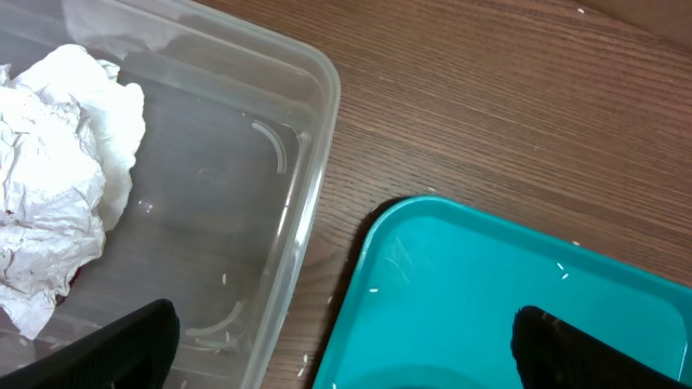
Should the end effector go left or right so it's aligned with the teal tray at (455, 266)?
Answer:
Right
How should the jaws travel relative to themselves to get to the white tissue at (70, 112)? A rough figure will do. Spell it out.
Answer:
Left: fifteen centimetres; up: three centimetres; forward: eleven centimetres
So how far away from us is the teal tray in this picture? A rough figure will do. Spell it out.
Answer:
Twenty-six centimetres
